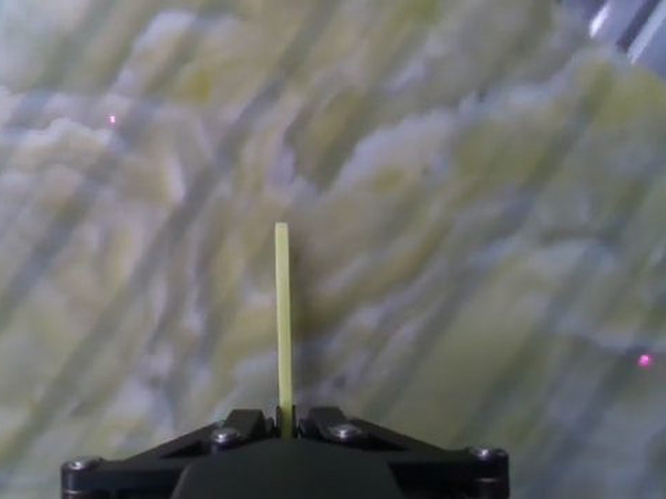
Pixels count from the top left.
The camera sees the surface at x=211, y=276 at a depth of 26.9 centimeters.
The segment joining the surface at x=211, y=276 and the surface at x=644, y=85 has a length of 20.6 centimeters.
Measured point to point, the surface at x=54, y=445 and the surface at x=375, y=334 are 14.6 centimeters apart.
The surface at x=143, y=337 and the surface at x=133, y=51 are 12.3 centimeters apart.
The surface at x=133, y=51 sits 26.4 centimeters from the camera.
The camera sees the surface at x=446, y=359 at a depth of 27.9 centimeters.
